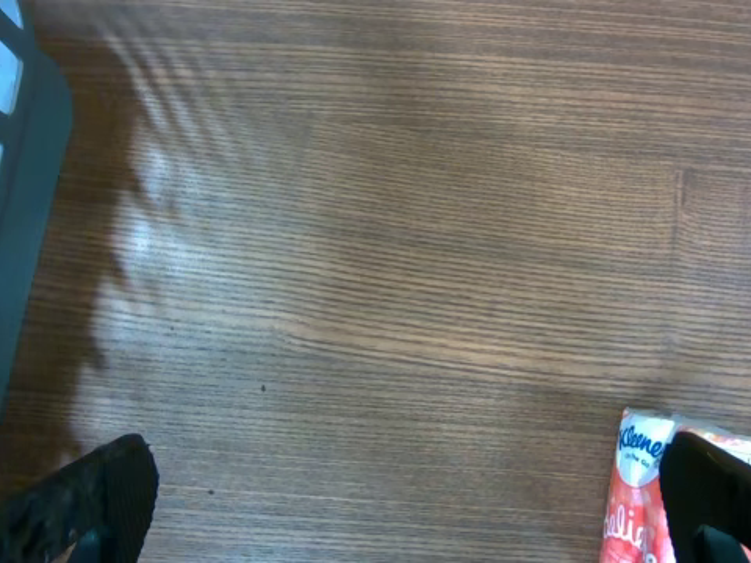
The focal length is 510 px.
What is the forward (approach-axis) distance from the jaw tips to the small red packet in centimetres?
4.6 cm along the approach axis.
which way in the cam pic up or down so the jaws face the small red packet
Down from the camera's view.
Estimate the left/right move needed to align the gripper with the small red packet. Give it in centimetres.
Just about 7.8 cm to the right.
